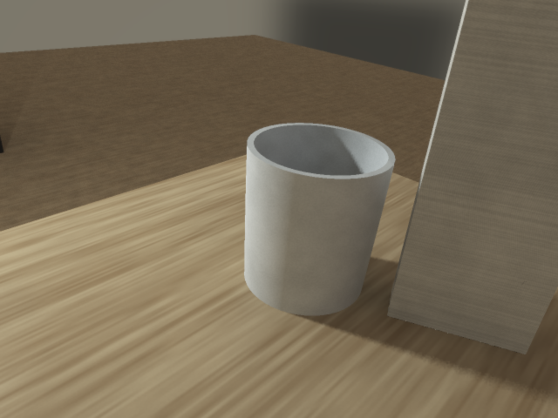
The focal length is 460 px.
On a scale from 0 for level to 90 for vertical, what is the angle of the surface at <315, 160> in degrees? 88 degrees
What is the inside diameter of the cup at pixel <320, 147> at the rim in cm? 7cm
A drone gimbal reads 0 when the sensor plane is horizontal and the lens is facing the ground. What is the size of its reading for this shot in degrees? 61 degrees
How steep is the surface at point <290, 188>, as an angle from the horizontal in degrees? 89 degrees
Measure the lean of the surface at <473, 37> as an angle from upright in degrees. 0 degrees
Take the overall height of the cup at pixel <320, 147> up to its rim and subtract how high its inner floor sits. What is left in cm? 8cm
